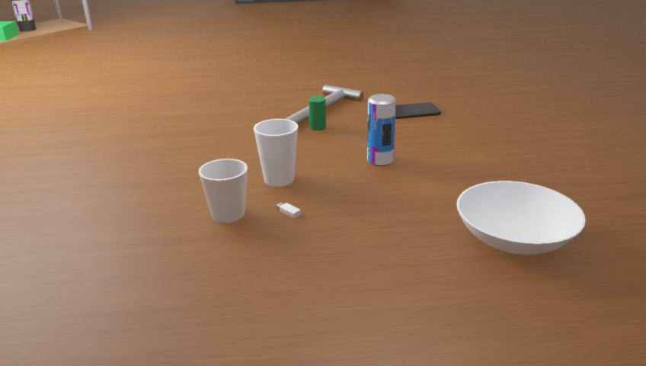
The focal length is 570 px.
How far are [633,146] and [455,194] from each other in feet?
1.47

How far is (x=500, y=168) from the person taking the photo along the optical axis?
1096mm

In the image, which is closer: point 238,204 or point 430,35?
point 238,204

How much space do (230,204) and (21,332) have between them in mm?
345

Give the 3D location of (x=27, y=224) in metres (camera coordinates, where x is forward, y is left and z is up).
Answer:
(0.951, 0.496, -0.070)

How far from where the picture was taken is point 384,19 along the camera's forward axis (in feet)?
7.61

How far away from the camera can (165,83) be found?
1.62 meters

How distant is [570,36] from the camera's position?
78.57 inches

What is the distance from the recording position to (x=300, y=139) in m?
1.25

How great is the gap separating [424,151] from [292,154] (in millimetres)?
305

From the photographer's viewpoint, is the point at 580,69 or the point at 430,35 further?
the point at 430,35

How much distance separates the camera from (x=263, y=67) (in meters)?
1.74

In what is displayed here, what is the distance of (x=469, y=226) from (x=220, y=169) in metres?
0.42

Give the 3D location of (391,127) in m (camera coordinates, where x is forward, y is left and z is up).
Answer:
(1.081, -0.130, 0.106)

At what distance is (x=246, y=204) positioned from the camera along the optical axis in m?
0.99

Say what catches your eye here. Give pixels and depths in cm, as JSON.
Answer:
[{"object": "cup", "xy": [225, 191], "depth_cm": 90.4}, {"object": "phone", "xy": [416, 110], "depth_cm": 136.0}, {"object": "bowl", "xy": [519, 216], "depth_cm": 92.4}]

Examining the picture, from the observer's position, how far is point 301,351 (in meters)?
0.68

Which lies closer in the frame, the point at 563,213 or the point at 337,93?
the point at 563,213
